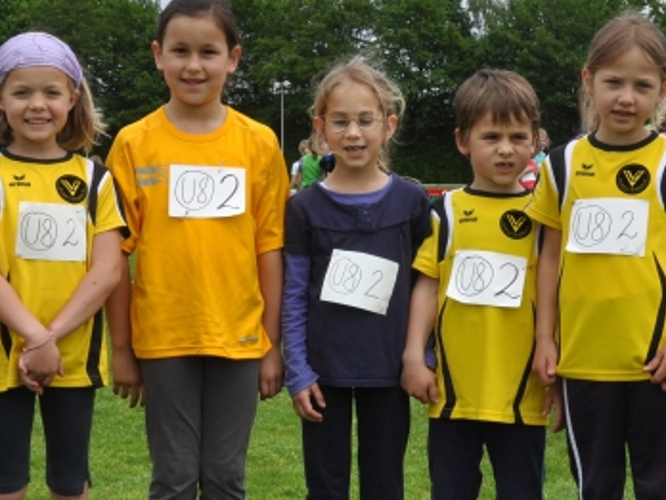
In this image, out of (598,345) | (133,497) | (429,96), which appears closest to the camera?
(598,345)

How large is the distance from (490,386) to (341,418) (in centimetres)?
44

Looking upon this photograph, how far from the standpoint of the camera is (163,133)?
10.9ft

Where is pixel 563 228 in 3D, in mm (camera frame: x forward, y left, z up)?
(3174, -617, 56)

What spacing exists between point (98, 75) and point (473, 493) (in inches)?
2081

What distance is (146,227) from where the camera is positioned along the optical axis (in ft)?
10.7

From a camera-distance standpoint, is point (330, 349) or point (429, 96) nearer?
point (330, 349)

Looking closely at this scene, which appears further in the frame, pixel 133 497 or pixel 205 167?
pixel 133 497

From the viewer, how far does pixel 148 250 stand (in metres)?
3.27

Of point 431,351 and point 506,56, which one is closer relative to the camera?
point 431,351

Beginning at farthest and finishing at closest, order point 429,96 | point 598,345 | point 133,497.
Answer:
point 429,96 > point 133,497 > point 598,345

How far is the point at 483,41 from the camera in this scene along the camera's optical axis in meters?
57.9

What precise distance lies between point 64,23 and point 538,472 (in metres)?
55.2

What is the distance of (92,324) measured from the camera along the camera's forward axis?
10.4ft

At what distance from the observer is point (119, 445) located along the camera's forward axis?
19.7ft

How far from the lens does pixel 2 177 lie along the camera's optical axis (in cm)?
310

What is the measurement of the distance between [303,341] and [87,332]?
24.3 inches

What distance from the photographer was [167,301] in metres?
3.23

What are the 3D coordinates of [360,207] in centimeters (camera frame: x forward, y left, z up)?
(335, -8, 12)

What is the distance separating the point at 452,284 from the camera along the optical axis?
10.8 feet

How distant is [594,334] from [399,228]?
2.08 ft

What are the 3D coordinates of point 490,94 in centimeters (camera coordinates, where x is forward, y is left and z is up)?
(336, -44, 44)

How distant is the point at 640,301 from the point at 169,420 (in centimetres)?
131
